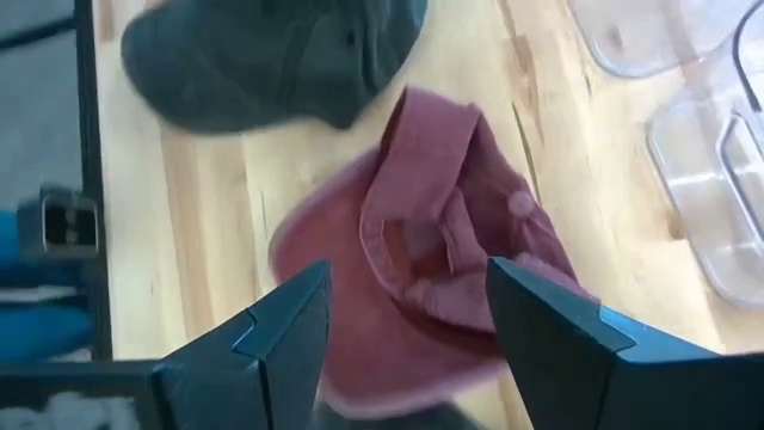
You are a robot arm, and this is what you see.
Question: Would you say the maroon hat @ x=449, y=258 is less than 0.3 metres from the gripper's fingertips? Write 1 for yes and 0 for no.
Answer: 1

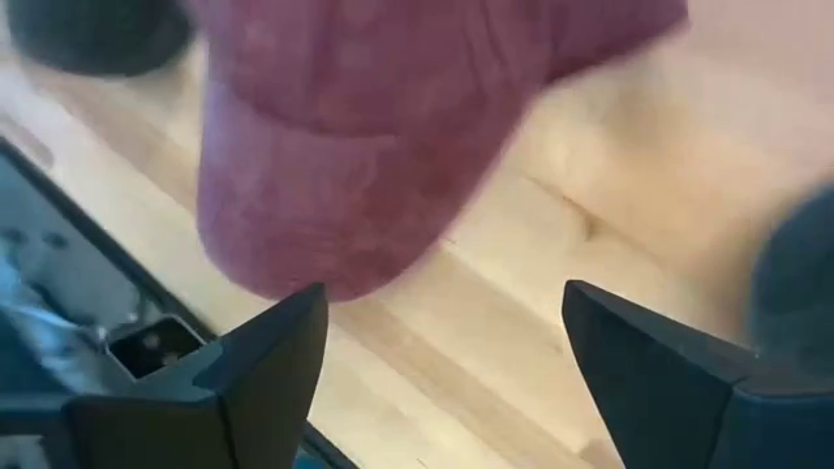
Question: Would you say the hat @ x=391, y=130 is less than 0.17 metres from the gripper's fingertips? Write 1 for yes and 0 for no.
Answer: 1

